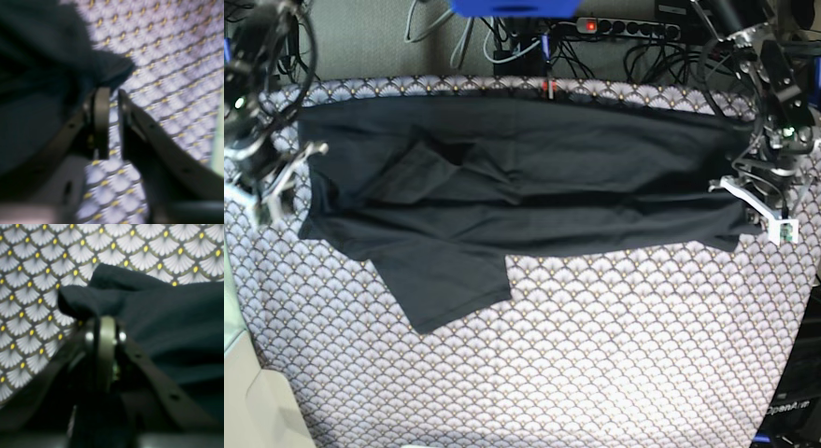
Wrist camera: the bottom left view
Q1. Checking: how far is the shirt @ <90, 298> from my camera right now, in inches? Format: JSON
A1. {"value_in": 7.1}

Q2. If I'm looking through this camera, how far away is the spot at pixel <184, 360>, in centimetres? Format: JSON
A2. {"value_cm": 17.2}

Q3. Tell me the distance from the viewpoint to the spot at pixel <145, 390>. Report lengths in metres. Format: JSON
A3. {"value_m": 0.076}

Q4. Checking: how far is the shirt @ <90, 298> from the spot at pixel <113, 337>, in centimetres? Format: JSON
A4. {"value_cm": 9.0}

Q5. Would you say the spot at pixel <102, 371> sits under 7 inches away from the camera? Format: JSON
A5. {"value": true}

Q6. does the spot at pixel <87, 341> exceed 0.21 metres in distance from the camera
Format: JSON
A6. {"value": false}

